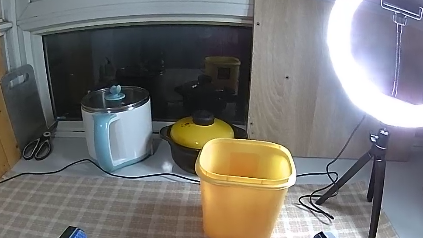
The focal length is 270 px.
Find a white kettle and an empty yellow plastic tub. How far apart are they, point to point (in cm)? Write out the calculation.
White kettle: at (119, 128), depth: about 56.4 cm
Empty yellow plastic tub: at (245, 192), depth: about 36.2 cm
Difference in the image plane: about 25.8 cm
Depth difference = 56.4 - 36.2 = 20.2 cm
Straight-line distance = sqrt(difference in the image plane^2 + depth difference^2) = sqrt(25.8^2 + 20.2^2) = 32.8 cm
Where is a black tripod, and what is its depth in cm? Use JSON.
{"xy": [376, 184], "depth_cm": 40.1}
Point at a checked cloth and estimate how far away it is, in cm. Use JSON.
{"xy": [130, 228], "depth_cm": 45.6}
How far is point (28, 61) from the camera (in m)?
0.643
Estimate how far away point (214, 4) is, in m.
0.563
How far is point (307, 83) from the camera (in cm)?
60.2
